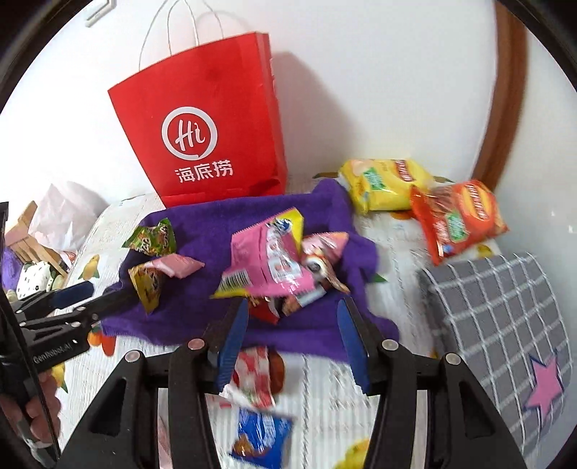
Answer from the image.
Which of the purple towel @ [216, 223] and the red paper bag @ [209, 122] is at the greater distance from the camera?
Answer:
the purple towel
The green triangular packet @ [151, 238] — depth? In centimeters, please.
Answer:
26.9 centimeters
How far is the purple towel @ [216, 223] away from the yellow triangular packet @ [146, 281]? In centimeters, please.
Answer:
14.7 centimeters
